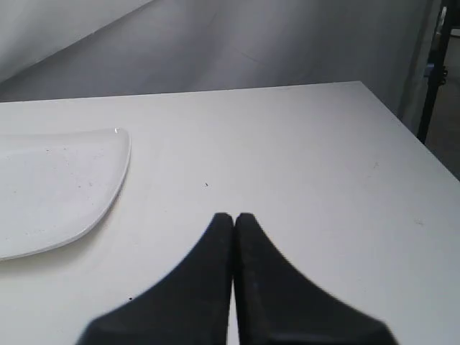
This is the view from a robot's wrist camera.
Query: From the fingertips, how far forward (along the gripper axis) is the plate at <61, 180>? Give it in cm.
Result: 30.8 cm.
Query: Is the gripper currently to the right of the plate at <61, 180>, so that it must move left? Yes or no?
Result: Yes.
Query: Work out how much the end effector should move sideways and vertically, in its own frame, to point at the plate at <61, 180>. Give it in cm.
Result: Left by 20.6 cm / down by 10.7 cm.
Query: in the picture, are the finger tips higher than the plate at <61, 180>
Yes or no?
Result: No.
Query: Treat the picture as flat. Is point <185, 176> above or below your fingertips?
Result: Above.
